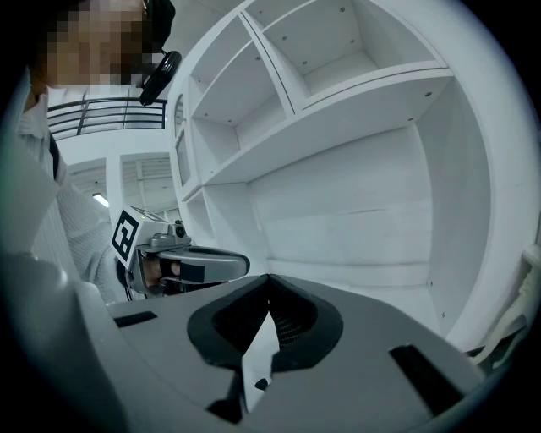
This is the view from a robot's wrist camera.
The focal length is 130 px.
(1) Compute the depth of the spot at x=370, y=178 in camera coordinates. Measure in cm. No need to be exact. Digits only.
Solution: 33
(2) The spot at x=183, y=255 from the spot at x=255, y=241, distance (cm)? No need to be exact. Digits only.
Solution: 50
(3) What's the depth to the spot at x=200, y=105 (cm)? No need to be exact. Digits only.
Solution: 37
